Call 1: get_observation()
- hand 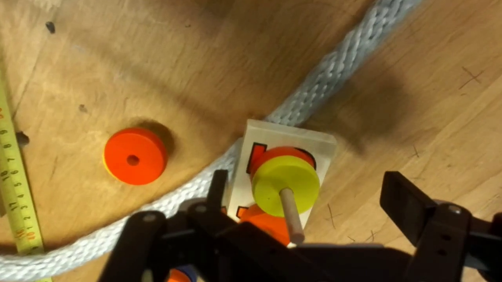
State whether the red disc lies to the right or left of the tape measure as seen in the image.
Right.

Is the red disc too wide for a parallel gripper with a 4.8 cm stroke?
No.

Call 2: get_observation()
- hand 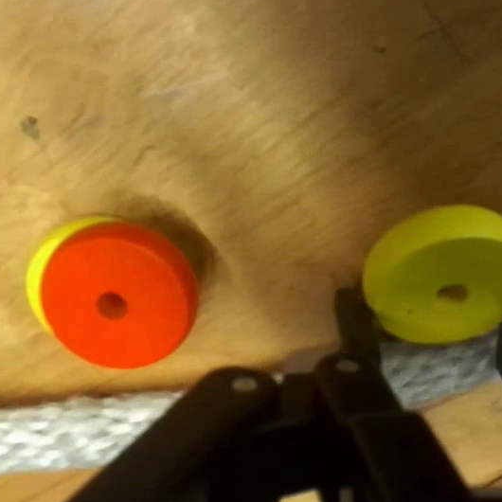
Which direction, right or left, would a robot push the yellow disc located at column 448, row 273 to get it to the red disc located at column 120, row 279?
Left.

